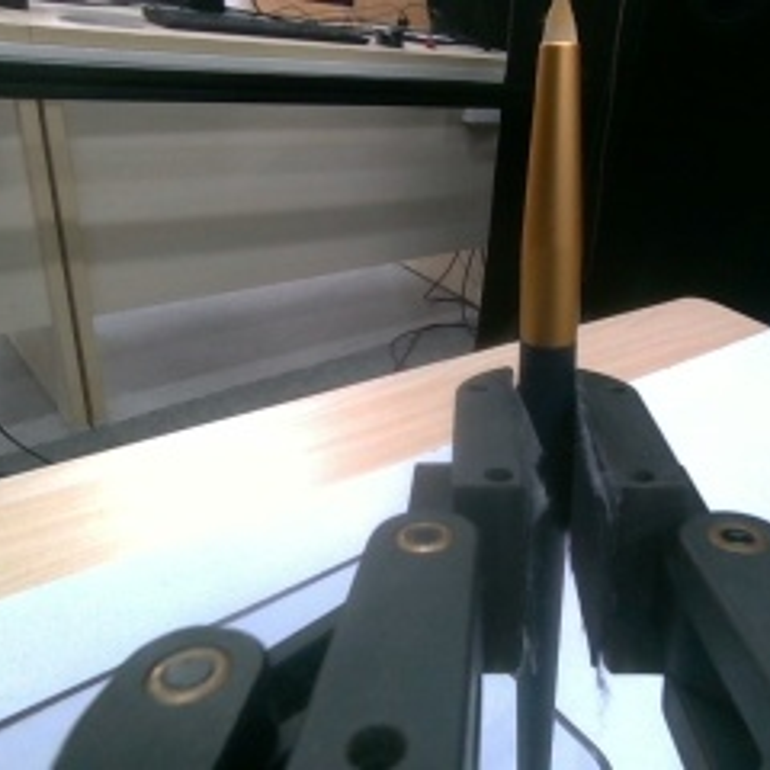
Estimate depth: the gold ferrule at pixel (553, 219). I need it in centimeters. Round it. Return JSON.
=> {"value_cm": 10}
